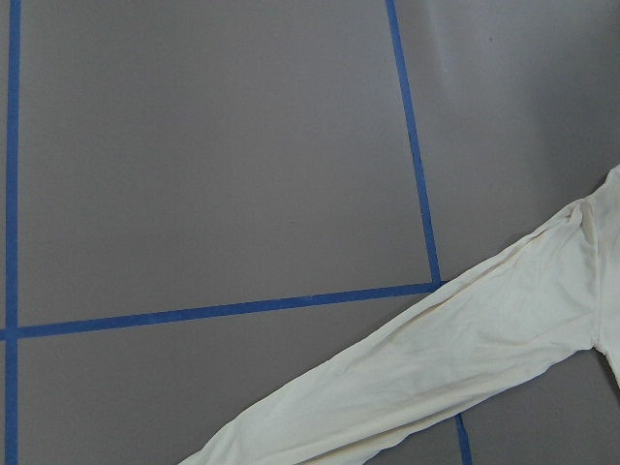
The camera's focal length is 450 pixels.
I want to know how far the surface at (399, 133) is from the camera.
About 491 mm.

Next, the distance between the surface at (381, 82) and the surface at (568, 387).
roughly 378 mm

Give me the direct distance from the surface at (322, 371) to the surface at (131, 375).
It comes to 172 mm.

How far into the scene is the surface at (112, 295), counting from the camera?
Estimated at 410 mm.

What's the camera's distance to the surface at (441, 378)?
Estimated at 441 mm.

From the camera, how far is the surface at (131, 375)?
About 399 mm from the camera.

